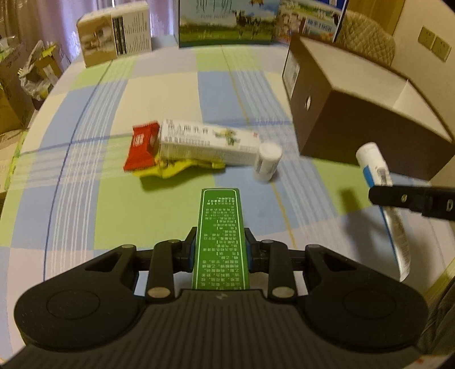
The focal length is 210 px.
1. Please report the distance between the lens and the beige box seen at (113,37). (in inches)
Maybe 14.8 inches.
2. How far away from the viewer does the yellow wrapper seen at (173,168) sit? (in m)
I'd estimate 0.237 metres.
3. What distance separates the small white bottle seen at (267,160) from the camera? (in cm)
The depth is 22.8 centimetres.
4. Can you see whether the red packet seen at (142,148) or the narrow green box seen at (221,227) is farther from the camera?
That's the red packet.
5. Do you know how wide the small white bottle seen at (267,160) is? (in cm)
My estimate is 2.4 centimetres.
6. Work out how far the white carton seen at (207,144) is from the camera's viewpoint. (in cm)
It's 23.6 centimetres away.
